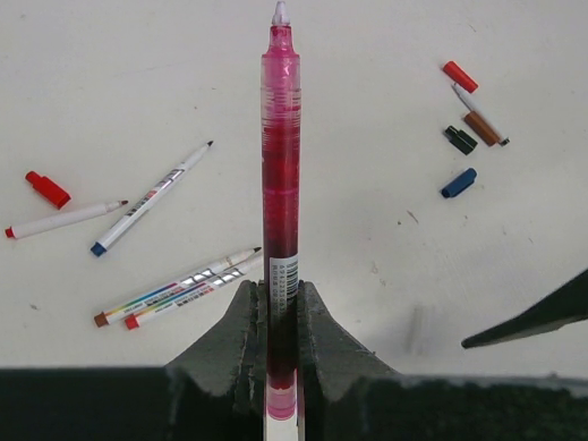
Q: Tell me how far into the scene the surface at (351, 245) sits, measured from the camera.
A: 39.0cm
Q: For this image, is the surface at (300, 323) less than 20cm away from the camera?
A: yes
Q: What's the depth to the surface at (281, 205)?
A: 11.6cm
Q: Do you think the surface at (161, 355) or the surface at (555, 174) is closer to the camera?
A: the surface at (161, 355)
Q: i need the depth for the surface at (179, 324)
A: 33.0cm
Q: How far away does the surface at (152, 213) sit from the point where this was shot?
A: 35.5cm
